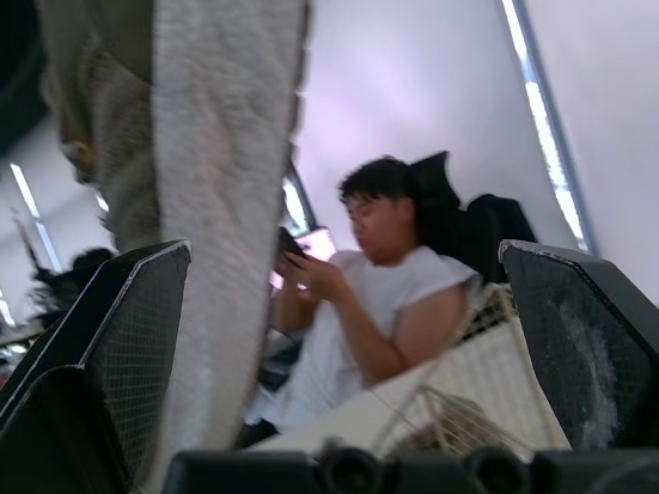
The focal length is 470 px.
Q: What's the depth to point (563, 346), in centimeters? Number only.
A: 8.0
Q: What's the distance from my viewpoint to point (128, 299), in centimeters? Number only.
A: 7.2
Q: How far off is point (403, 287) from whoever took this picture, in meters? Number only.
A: 1.029
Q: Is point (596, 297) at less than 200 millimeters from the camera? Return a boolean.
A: true
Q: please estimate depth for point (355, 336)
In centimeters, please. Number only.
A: 102.0
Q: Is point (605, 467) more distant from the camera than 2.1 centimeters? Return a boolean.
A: true
